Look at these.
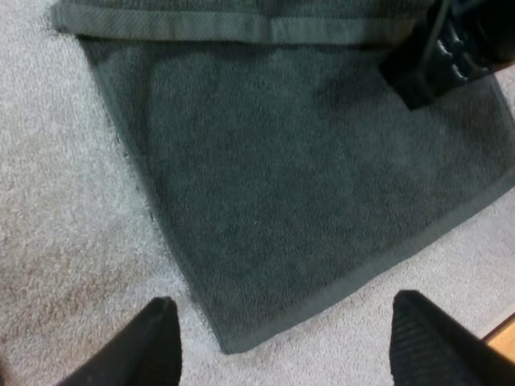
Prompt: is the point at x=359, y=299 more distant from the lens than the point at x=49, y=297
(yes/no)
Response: Yes

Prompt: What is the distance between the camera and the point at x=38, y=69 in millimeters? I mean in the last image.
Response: 301 mm

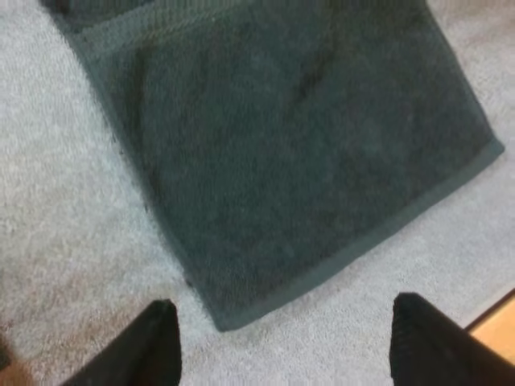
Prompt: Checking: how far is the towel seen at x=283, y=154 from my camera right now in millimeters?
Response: 373 mm

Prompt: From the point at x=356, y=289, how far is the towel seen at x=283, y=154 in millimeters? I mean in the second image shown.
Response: 118 mm

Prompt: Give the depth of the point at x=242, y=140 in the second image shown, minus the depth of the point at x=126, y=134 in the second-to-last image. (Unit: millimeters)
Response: 52 mm

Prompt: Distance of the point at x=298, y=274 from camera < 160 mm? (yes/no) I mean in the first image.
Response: No

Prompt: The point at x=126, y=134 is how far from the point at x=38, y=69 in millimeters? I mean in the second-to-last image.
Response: 64 mm

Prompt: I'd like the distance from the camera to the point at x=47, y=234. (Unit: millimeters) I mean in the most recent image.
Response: 320 mm

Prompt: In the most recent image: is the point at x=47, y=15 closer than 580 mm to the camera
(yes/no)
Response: Yes

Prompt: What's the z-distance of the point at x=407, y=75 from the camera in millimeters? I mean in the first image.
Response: 338 mm

